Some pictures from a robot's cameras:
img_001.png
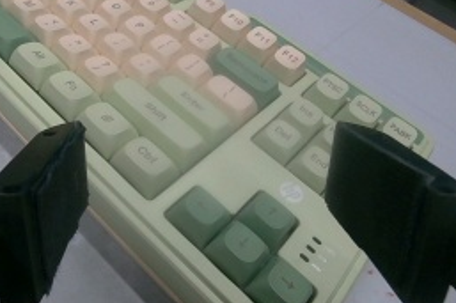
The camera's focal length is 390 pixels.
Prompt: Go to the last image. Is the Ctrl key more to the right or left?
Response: left

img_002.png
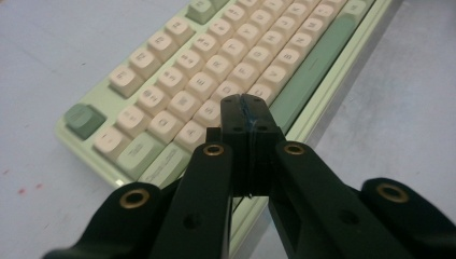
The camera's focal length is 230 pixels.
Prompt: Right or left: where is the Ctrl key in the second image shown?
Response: left

